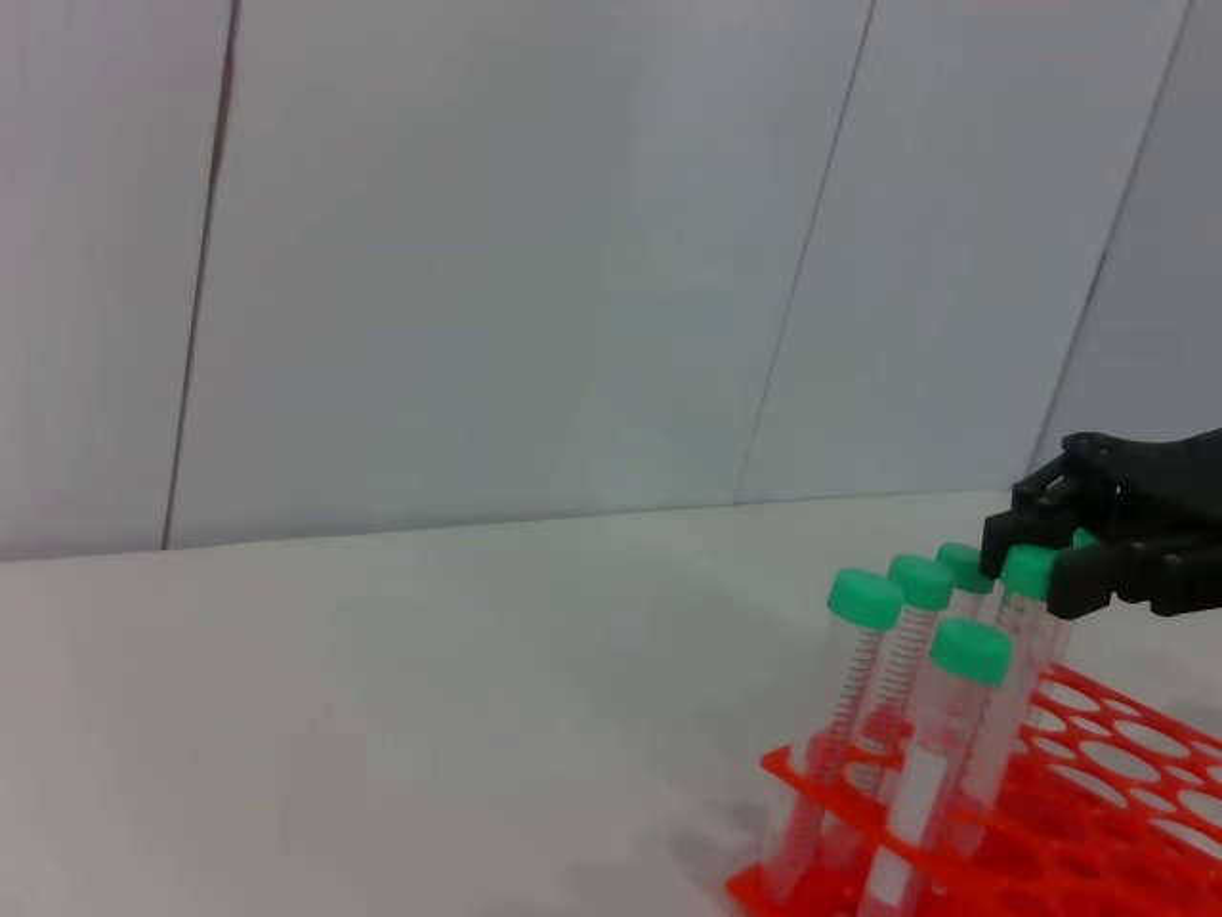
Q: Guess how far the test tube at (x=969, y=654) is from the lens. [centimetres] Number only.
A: 31.4
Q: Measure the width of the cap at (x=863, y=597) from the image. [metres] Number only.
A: 0.021
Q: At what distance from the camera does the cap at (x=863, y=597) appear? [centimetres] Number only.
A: 34.6
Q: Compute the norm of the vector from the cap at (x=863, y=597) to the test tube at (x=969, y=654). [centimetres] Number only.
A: 4.0
